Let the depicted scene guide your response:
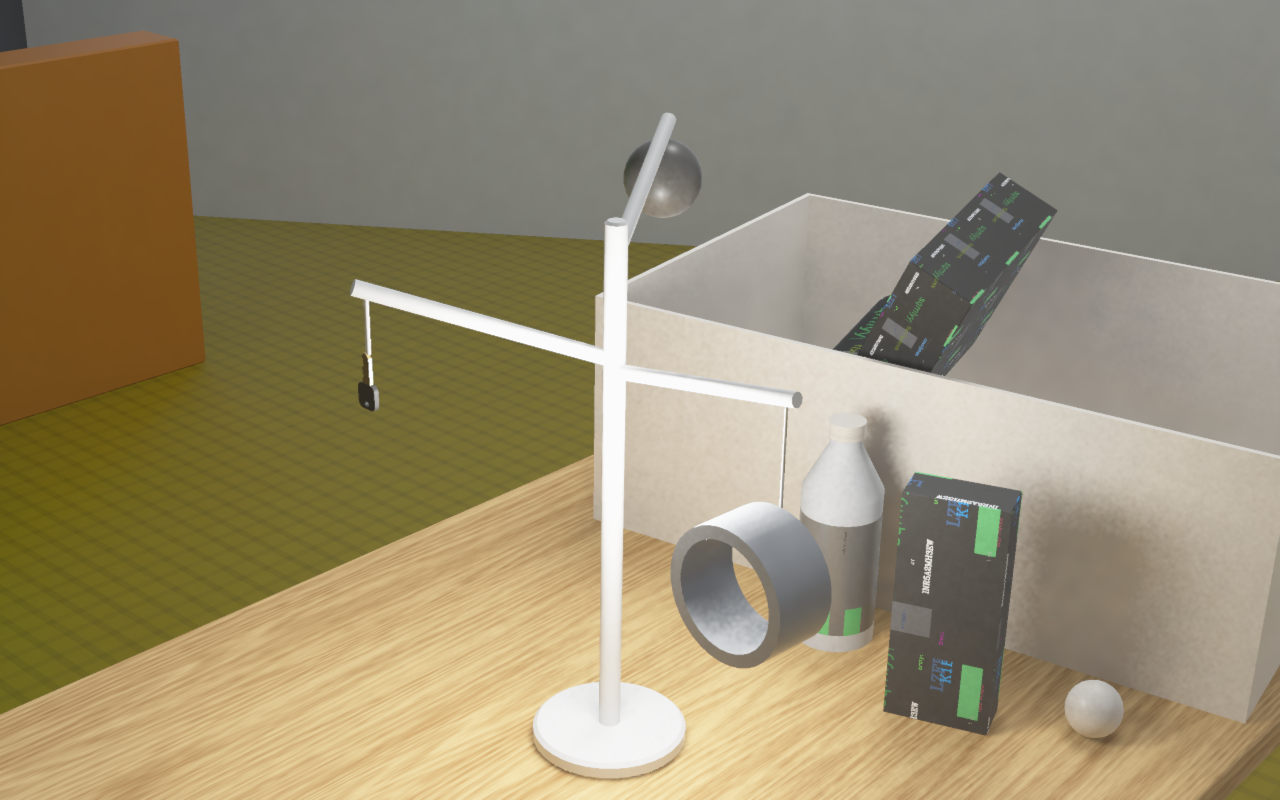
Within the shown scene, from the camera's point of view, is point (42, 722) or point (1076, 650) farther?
point (1076, 650)

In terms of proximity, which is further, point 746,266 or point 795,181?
point 795,181

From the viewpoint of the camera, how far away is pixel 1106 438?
1.312 m

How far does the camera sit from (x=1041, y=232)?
4.827 feet

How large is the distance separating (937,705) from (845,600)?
123mm

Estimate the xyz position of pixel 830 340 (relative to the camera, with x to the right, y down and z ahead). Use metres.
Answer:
(0.206, -0.064, 1.883)

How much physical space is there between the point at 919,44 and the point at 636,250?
2.782 ft

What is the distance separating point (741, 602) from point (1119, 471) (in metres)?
0.352

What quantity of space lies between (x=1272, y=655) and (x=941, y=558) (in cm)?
30.5

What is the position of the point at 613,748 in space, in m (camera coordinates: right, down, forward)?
(-0.019, 0.251, 1.255)

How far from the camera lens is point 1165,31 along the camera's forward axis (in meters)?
4.030

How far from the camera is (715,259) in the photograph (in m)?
1.696

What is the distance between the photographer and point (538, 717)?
1.290 meters

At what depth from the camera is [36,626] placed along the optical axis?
2.619 m

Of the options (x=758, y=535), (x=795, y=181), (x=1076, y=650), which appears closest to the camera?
(x=758, y=535)

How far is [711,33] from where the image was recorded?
4176 mm

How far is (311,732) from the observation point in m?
1.291
